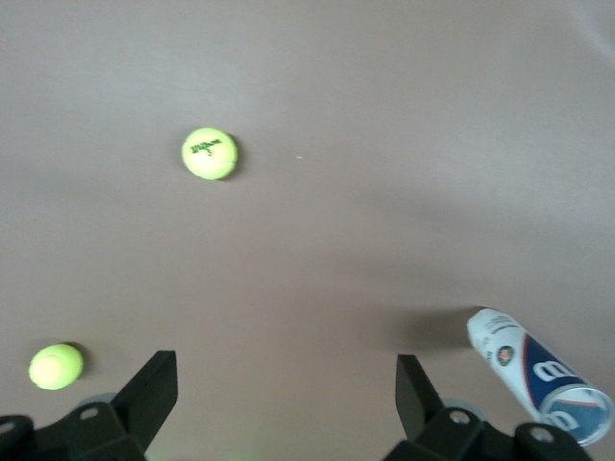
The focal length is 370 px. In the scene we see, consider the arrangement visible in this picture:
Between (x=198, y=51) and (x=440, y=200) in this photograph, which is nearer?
(x=198, y=51)

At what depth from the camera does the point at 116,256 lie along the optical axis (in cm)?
57.3

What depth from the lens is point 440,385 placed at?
2.072ft

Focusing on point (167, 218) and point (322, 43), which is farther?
point (167, 218)

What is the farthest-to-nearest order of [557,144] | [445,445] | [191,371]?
[191,371]
[557,144]
[445,445]

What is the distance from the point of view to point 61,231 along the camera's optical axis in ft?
1.846

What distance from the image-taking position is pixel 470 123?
531 millimetres

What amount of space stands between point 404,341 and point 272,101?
0.427m

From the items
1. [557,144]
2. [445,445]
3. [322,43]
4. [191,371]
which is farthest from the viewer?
[191,371]

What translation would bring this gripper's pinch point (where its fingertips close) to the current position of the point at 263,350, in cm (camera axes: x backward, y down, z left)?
(-44.8, 12.8, 6.7)

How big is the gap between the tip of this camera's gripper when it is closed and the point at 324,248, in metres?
0.412

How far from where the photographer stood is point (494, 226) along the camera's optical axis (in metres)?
0.567

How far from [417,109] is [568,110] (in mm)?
218

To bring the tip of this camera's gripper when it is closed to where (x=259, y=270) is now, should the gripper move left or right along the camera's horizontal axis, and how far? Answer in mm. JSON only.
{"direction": "left", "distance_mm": 68}

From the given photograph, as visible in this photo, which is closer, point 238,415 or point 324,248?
point 324,248

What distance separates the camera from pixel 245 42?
503 mm

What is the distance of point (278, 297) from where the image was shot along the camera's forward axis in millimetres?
591

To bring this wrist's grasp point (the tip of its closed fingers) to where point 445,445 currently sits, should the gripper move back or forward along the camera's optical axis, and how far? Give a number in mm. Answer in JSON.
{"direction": "back", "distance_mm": 69}

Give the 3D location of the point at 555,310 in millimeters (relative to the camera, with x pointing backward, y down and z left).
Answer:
(-602, 124, -400)

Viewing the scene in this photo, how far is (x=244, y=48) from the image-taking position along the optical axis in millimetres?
505

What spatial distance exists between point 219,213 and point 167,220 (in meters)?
0.080

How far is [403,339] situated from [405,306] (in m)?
0.058

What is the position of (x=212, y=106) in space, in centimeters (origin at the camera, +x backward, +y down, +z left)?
(-52.2, -18.1, 13.7)

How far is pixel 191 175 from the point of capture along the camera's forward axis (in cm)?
54.5

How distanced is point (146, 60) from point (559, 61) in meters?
0.572

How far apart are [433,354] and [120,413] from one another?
587 millimetres

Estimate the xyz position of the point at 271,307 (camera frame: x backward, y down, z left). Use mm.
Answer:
(-595, 117, 62)
